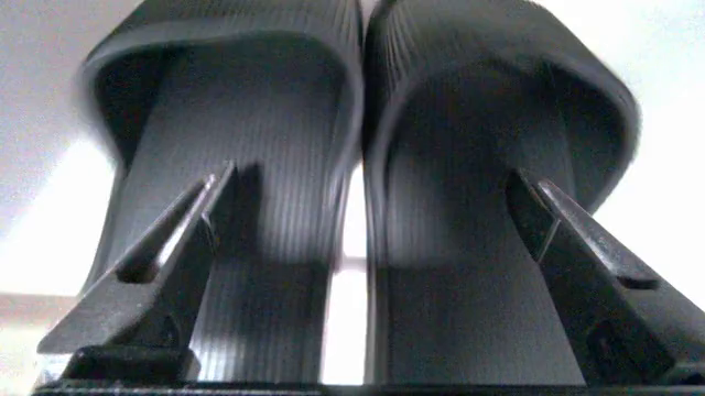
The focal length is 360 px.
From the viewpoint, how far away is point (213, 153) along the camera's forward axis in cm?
14.2

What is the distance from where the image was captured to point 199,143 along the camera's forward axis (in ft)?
0.464

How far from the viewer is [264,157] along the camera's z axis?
0.460 feet

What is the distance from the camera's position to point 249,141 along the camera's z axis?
0.143m

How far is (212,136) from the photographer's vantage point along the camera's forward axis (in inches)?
5.63

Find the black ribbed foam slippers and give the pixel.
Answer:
(463,143)
